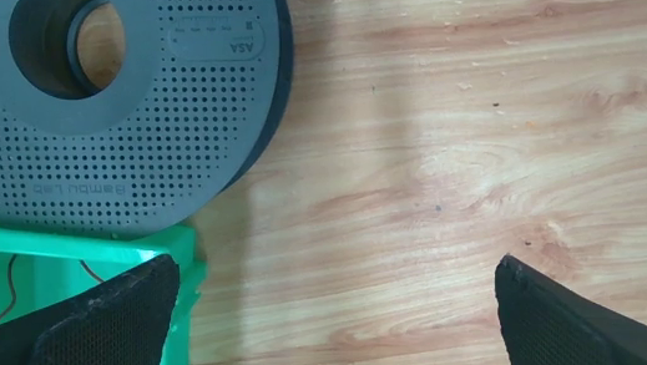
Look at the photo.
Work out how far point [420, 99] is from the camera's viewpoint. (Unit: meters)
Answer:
0.317m
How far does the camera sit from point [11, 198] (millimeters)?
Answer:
272mm
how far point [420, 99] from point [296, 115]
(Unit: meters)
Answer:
0.075m
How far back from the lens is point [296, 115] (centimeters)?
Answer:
32.3cm
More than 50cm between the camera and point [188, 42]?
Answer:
nope
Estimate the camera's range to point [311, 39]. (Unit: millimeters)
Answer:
316mm
